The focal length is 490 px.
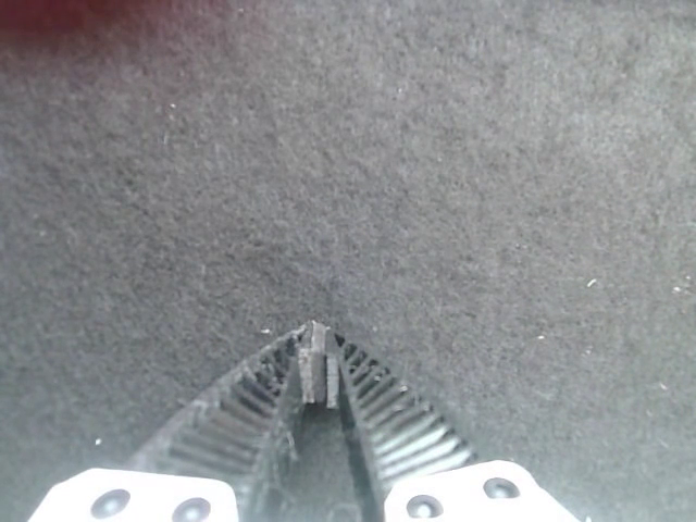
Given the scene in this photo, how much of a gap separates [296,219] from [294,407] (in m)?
0.046

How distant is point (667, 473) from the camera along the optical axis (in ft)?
0.434

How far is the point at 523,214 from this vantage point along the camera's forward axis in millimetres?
127

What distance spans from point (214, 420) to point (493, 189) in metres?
0.085

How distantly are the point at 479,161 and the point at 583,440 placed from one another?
0.257 ft

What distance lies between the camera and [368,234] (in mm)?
124

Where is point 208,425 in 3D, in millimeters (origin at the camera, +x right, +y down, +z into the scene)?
(-24, 31, 90)

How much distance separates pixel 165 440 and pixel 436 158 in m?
0.088

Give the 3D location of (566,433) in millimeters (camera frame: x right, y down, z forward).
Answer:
(59, 47, 130)

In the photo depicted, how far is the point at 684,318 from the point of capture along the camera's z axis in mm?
131

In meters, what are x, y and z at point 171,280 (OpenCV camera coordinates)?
(-0.042, 0.007, 0.122)

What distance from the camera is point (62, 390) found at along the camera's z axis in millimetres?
121

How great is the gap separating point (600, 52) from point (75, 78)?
0.435ft

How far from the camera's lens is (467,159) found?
0.126 meters

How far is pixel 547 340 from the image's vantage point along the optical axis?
0.421ft

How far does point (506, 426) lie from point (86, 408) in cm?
10.5

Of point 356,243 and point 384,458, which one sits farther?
point 356,243

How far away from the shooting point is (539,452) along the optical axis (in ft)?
0.426

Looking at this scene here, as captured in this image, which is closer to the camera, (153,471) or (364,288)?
(153,471)

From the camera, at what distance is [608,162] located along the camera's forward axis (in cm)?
12.9
